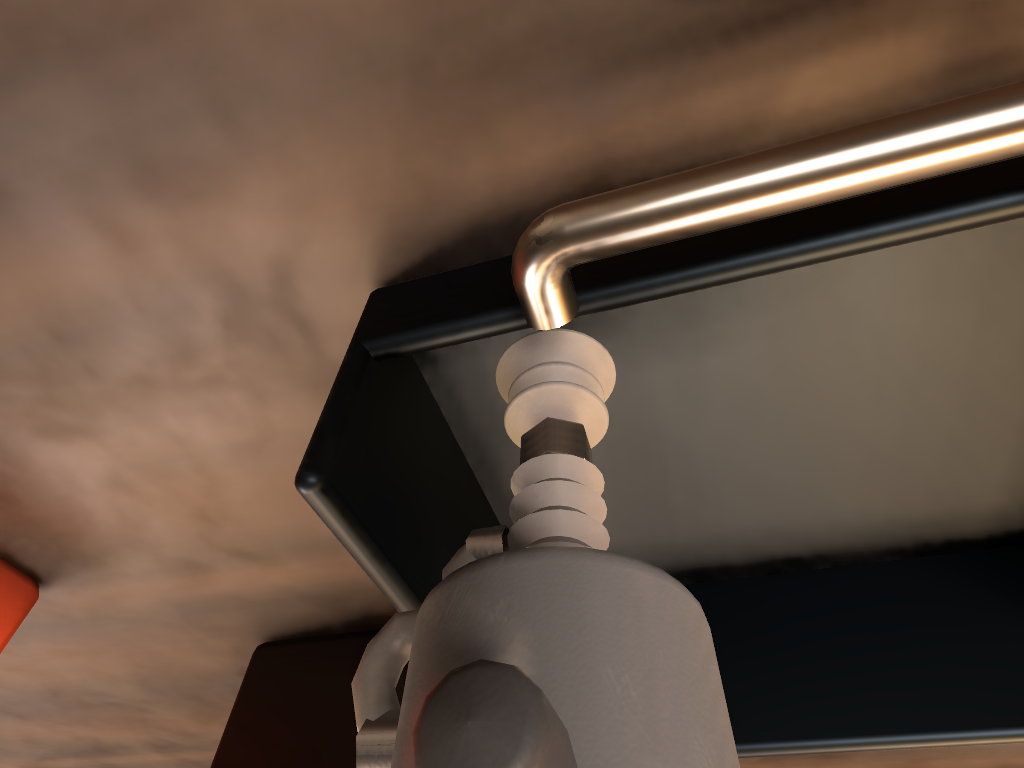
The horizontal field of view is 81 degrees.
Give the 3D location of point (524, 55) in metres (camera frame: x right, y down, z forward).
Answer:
(0.002, -0.059, 0.107)

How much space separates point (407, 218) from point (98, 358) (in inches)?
3.82

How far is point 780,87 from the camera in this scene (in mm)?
109

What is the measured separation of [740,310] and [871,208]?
0.03 m

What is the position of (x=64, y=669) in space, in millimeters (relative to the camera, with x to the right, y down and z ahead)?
(-220, 140, 292)

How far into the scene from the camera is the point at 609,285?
0.363ft

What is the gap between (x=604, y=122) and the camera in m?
0.11

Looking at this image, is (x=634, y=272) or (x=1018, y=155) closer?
(x=1018, y=155)

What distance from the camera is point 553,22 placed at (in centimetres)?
10.3

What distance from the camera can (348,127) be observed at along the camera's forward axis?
117mm

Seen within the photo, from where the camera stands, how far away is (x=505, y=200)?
125 mm

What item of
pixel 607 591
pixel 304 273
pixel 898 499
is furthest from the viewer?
pixel 898 499

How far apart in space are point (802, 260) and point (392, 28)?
0.08 metres

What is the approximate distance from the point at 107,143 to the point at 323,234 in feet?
0.15

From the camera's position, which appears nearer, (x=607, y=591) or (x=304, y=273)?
(x=607, y=591)

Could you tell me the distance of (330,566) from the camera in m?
0.22

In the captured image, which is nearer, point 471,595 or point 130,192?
point 471,595

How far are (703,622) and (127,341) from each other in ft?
0.50

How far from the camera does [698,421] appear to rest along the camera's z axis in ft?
0.50

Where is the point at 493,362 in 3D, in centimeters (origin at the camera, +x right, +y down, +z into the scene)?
(-0.4, -0.5, 14.3)

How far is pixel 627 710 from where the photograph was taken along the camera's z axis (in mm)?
57

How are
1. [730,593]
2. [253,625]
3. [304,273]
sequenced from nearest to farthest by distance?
[304,273] < [730,593] < [253,625]

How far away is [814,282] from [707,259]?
34 mm
